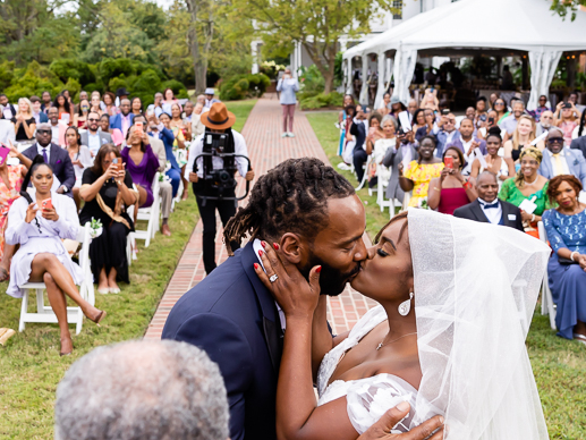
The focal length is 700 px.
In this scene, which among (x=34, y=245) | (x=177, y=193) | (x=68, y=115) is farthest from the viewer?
(x=68, y=115)

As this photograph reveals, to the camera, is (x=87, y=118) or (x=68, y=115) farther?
(x=68, y=115)

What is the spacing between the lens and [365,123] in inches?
629

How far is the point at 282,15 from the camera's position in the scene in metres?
31.8

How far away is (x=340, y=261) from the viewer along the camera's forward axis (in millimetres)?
2291

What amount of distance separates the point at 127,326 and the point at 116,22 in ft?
101

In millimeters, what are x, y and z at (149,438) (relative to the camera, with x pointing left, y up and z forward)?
(215, -326, 1022)

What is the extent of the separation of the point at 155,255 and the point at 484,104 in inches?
415

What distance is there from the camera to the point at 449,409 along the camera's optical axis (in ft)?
7.34

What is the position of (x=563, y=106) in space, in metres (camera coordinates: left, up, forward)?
(-5.31, 2.25, 14.48)

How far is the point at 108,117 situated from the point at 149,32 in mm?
29196

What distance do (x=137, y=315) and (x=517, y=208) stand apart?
13.3 feet

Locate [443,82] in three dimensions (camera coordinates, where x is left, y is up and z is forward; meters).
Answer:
(-6.49, 5.99, 31.37)

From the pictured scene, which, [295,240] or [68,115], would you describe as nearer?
[295,240]

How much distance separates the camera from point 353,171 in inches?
636

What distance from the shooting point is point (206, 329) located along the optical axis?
1981 millimetres

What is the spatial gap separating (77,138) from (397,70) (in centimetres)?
1442

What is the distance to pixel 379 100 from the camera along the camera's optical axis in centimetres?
2581

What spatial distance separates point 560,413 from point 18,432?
391 centimetres

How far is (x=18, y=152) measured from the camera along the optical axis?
894 centimetres

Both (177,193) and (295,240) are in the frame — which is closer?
(295,240)

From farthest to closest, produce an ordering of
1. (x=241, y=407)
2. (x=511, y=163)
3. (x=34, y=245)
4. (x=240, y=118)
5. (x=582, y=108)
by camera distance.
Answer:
(x=240, y=118)
(x=582, y=108)
(x=511, y=163)
(x=34, y=245)
(x=241, y=407)

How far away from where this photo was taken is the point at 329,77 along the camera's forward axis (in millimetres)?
34445
